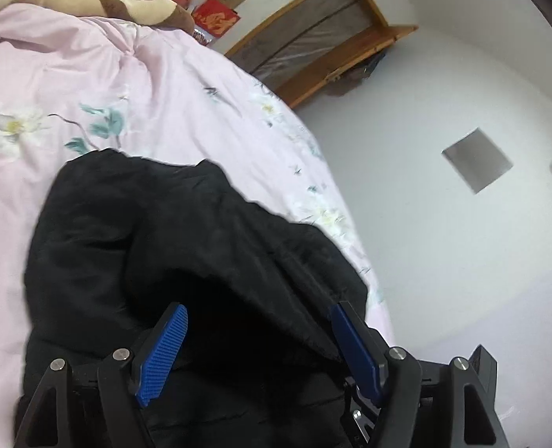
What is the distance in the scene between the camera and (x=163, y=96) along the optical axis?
13.72 inches

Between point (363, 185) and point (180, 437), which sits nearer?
point (180, 437)

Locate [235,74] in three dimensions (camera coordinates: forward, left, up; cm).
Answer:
(82.9, 15.2, 60.6)

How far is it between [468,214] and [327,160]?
120.7 cm

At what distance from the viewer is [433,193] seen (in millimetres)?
1254

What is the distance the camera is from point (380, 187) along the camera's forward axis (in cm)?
152.8

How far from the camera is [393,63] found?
184.5 centimetres

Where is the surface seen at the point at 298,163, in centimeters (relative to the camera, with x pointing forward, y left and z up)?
(74.5, -7.1, 19.1)

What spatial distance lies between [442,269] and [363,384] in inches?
53.04

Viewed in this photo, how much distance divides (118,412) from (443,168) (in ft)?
5.55

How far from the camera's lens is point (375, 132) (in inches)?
67.52

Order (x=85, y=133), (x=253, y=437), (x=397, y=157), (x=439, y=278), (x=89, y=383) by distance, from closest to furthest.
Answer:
(x=89, y=383)
(x=253, y=437)
(x=85, y=133)
(x=439, y=278)
(x=397, y=157)

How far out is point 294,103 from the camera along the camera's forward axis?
6.603ft

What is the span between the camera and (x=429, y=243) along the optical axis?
117.7cm

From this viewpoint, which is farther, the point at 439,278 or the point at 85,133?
the point at 439,278

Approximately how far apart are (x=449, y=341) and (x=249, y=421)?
48.65 inches

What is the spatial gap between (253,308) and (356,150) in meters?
1.87

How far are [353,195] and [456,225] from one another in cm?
77.2

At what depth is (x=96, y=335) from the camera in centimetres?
11.7

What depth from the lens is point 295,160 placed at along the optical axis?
74.8 cm

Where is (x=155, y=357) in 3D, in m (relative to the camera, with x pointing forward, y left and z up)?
(0.067, 0.042, -0.046)

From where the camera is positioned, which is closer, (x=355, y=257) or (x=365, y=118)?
(x=355, y=257)

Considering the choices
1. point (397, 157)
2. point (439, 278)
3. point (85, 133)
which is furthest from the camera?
point (397, 157)
